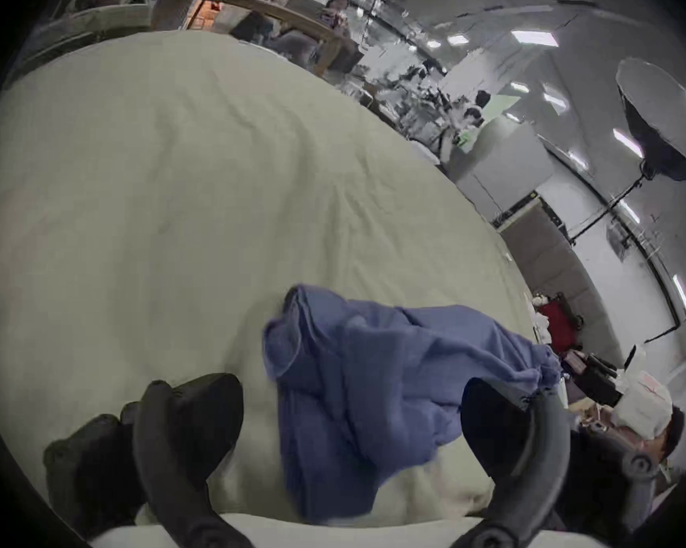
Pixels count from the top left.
Of the spot at (471, 280) and the spot at (533, 198), the camera is closer to the spot at (471, 280).
Measured from the camera, the spot at (171, 309) is 8.4 centimetres away.
The distance between the lens and the spot at (366, 181) is 29.1 centimetres.
